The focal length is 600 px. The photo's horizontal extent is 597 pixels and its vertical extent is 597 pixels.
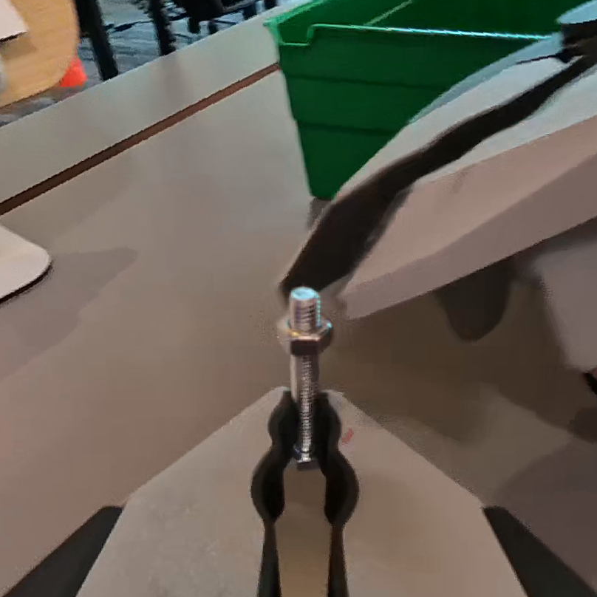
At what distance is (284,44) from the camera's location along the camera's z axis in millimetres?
377

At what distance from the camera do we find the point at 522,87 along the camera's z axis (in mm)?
160

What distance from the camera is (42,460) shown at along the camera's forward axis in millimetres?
254

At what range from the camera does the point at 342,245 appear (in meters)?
0.134

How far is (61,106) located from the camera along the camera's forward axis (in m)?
0.683

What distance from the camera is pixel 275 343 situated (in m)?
0.307

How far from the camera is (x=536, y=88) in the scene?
0.514 ft

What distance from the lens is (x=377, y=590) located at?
73 mm

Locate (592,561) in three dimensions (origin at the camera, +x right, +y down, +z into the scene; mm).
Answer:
(100, 88, 184)

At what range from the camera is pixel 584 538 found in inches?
7.54
